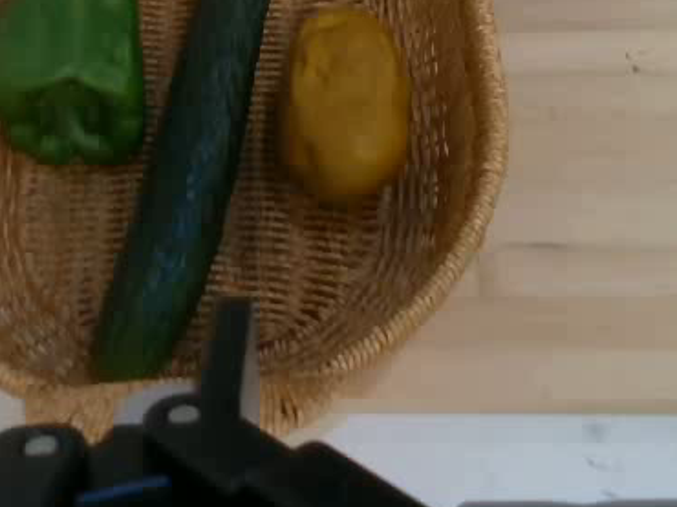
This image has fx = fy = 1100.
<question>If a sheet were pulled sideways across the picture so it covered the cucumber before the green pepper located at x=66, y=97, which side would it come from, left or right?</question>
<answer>right</answer>
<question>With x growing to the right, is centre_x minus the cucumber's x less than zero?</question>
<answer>no</answer>
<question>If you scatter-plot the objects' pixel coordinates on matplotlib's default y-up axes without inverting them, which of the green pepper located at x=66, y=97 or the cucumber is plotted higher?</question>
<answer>the cucumber</answer>
